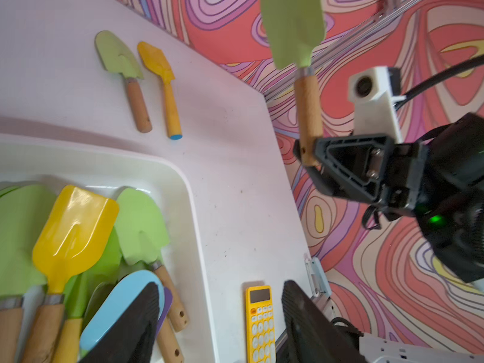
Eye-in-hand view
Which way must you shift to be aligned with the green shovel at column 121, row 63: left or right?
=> left
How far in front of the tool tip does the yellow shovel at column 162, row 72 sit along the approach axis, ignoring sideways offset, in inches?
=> approx. 14.9 in
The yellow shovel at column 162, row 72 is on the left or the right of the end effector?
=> left
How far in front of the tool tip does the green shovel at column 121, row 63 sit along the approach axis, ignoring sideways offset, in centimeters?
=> approx. 33.1 cm
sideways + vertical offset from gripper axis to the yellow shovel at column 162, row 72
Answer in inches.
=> left by 4.5 in; up by 3.3 in
